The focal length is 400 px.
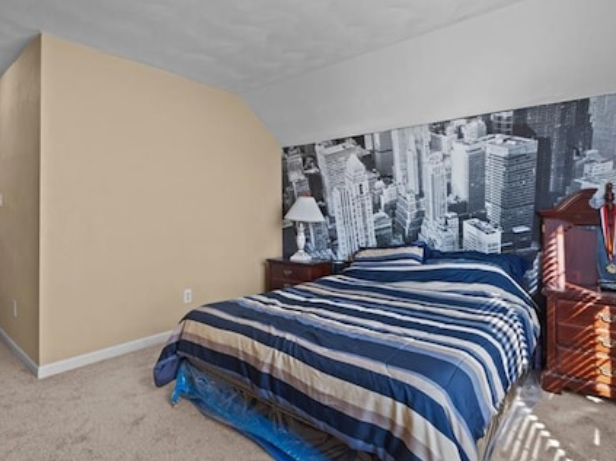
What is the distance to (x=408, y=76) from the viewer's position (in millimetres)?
3247

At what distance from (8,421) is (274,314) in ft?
5.21

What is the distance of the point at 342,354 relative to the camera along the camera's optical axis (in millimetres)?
1794

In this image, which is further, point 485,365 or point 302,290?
point 302,290

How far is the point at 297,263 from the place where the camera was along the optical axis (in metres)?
4.13

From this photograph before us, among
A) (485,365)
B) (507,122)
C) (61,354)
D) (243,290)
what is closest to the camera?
(485,365)

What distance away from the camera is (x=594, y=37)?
2610 millimetres

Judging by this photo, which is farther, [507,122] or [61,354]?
[507,122]

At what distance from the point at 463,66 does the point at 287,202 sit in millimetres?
2378

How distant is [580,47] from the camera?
2.69 metres

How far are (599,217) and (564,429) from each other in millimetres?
1433

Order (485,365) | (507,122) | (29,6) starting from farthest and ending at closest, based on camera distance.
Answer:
(507,122), (29,6), (485,365)

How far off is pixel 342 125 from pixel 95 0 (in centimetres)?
247

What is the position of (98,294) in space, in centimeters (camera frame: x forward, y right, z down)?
(299, -165, 50)

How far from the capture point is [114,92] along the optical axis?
3.02 metres

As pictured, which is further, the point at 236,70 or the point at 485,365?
the point at 236,70

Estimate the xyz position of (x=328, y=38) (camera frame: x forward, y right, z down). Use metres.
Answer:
(2.85, 0.14, -1.41)

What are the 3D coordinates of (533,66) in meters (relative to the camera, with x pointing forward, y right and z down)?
(2.88, 1.55, -1.16)

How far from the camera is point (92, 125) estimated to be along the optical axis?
2.89 metres

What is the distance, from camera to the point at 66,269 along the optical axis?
9.17ft

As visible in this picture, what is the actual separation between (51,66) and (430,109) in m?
3.02

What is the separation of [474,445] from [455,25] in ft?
8.14

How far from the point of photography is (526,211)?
3253 millimetres
